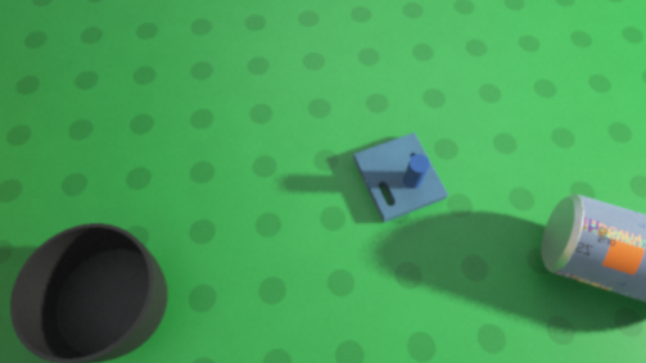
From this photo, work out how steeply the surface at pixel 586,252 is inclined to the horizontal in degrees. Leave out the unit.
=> 40
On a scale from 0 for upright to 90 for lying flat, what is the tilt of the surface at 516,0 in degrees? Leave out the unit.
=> 90
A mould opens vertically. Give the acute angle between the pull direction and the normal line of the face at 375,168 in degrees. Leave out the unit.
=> 0
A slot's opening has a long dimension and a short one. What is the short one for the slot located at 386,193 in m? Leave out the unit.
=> 0.008
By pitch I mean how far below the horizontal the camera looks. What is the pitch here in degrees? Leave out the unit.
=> 66
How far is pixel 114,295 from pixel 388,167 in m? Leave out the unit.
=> 0.256
